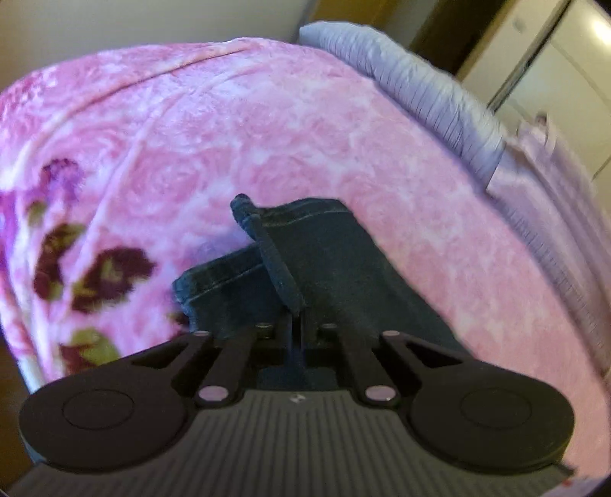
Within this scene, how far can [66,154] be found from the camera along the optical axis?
0.611ft

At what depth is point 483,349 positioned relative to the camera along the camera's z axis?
281 mm

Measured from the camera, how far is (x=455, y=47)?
7.370ft

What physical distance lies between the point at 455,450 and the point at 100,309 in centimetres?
18.6

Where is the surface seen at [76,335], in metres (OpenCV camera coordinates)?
(-0.133, 0.058, 0.125)

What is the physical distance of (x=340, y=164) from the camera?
14.35 inches

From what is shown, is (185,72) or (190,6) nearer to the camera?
(185,72)

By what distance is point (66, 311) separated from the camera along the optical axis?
5.10 inches

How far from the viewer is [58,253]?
14.5 centimetres

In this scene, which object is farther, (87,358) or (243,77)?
(243,77)

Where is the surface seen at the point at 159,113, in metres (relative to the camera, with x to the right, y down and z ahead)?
(-0.153, -0.139, 0.267)

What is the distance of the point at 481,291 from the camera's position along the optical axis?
349 mm

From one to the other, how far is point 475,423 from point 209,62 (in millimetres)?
503

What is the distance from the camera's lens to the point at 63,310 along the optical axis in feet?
0.423

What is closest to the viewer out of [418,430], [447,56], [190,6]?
[418,430]

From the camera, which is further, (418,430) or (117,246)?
(117,246)

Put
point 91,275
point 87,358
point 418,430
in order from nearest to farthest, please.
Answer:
point 418,430 < point 87,358 < point 91,275

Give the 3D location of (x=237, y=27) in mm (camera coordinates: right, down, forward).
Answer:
(-362, -1285, 1352)

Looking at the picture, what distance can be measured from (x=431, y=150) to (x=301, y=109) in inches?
13.19

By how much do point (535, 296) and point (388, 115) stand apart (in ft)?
1.696

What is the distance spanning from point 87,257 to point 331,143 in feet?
1.101

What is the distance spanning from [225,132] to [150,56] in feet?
0.733

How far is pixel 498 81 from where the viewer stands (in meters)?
1.420
